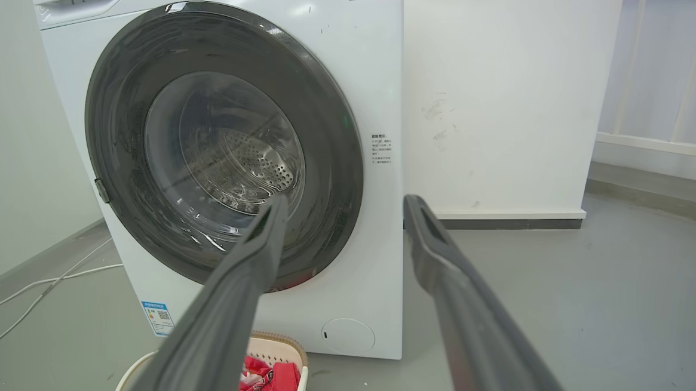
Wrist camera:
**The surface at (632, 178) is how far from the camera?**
I'd estimate 130.7 centimetres.

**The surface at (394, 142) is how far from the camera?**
I'd estimate 44.4 centimetres.

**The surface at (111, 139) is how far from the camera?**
I'd estimate 48.5 centimetres.

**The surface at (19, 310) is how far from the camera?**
I'd estimate 88.7 centimetres.

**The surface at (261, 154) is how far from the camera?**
I'd estimate 55.1 centimetres.

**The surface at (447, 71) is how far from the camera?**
I'd estimate 93.2 centimetres.

